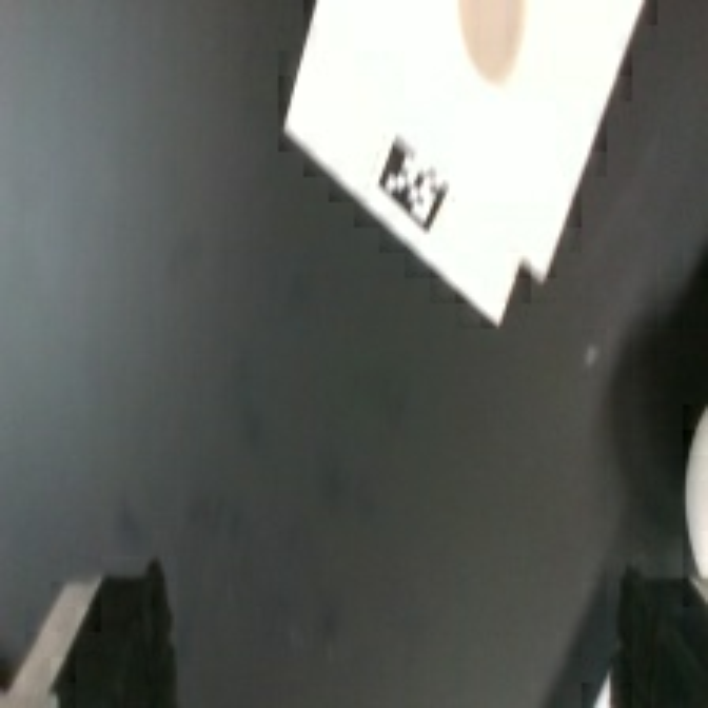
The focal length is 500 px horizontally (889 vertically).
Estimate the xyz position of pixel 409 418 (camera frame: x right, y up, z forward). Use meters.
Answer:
(0.020, -0.015, 0.195)

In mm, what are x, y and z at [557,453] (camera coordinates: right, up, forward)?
(79, -23, 198)

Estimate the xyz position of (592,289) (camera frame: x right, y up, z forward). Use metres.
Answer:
(0.088, 0.013, 0.189)

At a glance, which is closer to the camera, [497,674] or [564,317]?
[564,317]

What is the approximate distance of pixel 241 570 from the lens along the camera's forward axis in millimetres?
202

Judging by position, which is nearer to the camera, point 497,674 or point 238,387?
point 238,387

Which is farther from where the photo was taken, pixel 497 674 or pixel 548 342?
pixel 497 674

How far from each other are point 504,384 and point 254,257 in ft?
0.324

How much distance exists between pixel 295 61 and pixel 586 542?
0.155 metres

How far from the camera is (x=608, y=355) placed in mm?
193

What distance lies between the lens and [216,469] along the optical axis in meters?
0.196

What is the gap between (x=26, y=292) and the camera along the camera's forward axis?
18.4 centimetres

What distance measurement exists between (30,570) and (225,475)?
0.270 ft

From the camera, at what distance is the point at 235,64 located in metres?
0.174

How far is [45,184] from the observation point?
0.585 feet

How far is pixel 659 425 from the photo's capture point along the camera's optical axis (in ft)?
0.648

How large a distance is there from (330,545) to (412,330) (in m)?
0.059

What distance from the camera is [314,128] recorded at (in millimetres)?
177

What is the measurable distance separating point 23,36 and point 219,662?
150 millimetres

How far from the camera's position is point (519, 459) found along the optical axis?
19.8cm

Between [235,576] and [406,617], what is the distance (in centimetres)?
7.1
